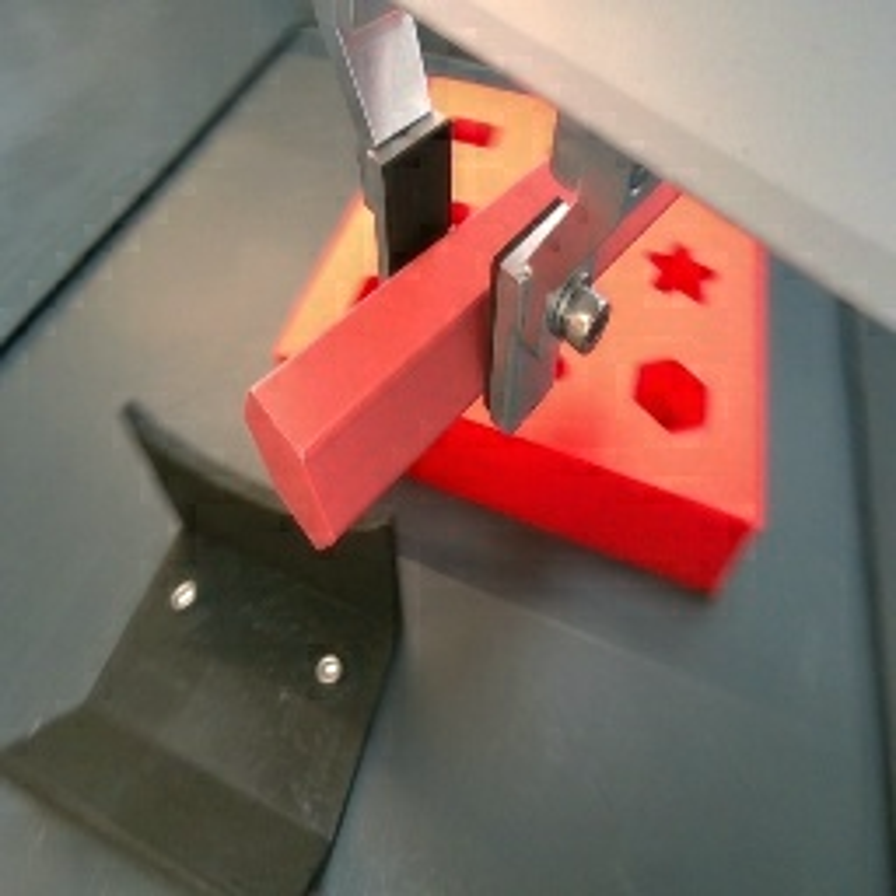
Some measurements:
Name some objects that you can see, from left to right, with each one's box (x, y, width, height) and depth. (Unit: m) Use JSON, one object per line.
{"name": "black metal bracket", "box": [0, 406, 399, 490], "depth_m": 0.227}
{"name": "red shape sorter box", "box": [276, 80, 490, 512], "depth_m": 0.243}

